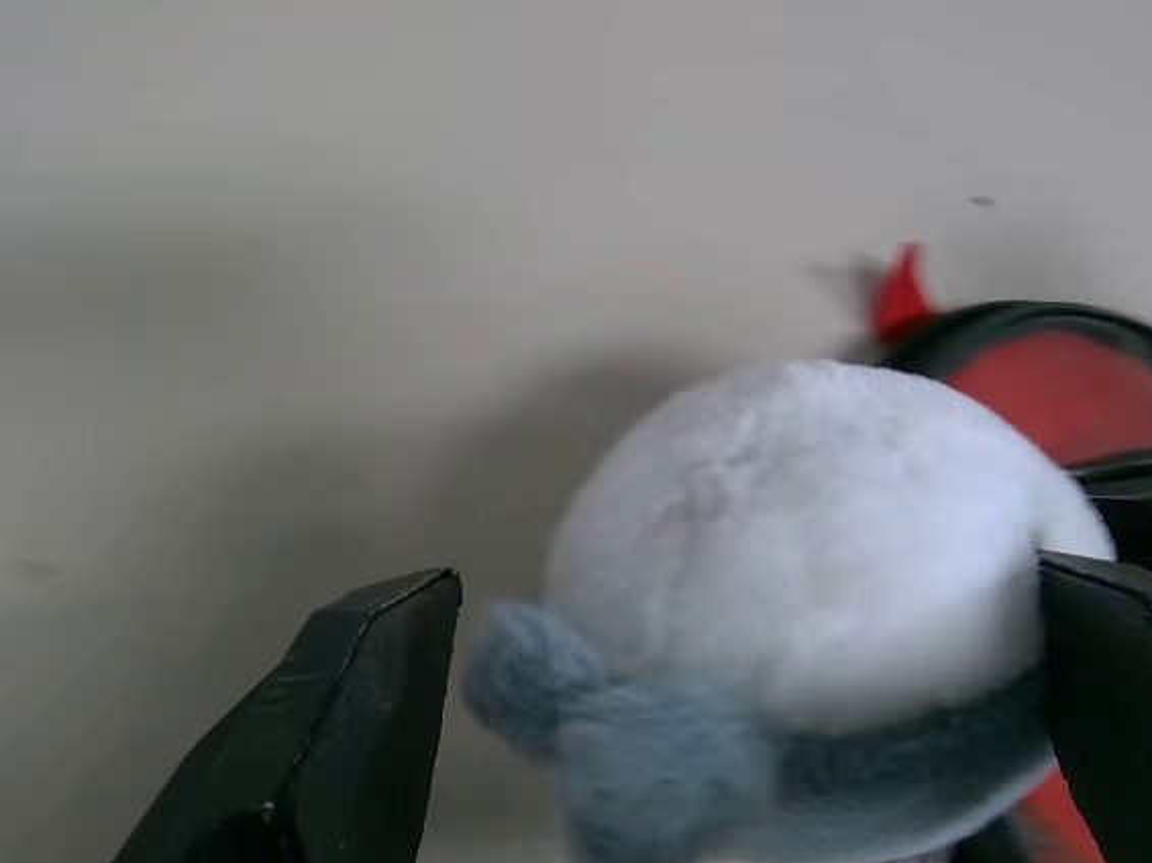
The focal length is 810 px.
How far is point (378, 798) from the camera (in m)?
0.07
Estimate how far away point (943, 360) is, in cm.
18.0
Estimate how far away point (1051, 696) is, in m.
0.09
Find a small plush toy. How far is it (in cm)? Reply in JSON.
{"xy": [771, 662], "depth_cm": 8.2}
